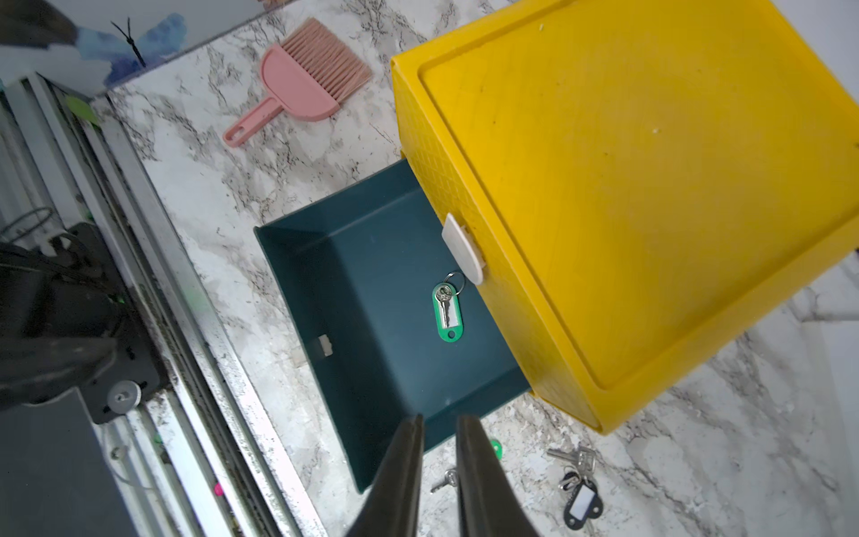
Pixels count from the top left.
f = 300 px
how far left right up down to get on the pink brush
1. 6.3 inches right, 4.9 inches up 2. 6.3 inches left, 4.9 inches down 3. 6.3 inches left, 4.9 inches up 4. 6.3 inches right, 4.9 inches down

3.

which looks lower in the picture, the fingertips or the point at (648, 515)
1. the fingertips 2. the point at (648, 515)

2.

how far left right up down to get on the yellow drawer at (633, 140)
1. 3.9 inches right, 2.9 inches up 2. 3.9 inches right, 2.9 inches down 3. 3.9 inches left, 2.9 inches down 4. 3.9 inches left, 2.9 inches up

1.

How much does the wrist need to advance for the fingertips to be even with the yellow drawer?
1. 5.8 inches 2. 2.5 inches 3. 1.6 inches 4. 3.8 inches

4.

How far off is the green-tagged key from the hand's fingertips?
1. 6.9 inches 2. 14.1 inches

1.

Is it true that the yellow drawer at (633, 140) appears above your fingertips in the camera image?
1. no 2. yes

2.

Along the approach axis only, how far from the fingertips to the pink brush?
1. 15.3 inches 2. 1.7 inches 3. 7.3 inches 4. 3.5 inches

1.

